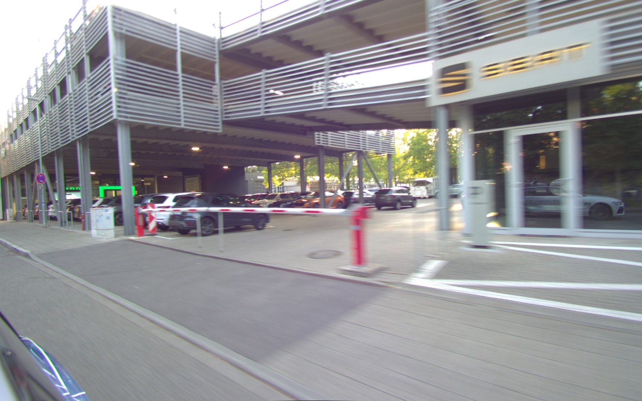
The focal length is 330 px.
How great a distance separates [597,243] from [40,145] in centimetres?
2746

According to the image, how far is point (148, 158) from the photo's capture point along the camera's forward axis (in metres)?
28.6

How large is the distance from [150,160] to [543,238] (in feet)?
95.4

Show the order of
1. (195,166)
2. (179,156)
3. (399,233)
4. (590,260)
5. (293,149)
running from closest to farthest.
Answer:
(590,260)
(399,233)
(293,149)
(179,156)
(195,166)

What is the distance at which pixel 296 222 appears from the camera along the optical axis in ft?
54.9

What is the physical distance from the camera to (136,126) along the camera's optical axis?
1730cm

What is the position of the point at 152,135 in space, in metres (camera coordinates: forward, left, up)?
(18.74, 9.19, 3.47)

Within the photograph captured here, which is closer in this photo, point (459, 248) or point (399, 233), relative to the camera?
point (459, 248)

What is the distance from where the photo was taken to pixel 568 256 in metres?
5.71

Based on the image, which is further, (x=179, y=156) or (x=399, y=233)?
(x=179, y=156)

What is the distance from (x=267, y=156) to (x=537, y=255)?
27741 mm

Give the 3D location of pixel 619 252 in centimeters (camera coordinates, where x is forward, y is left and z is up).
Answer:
(564, -512, -87)

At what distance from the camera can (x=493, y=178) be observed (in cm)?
804

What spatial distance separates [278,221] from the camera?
1784 centimetres

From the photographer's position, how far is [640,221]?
652 centimetres

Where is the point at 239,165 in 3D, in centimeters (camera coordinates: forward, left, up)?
(3552, 813, 350)

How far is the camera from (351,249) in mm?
7658

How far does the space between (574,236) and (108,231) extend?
1404cm

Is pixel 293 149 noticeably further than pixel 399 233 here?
Yes

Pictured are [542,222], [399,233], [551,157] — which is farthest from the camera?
[551,157]

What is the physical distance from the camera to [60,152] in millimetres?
19753

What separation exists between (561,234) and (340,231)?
599cm

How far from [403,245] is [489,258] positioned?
1.99 meters
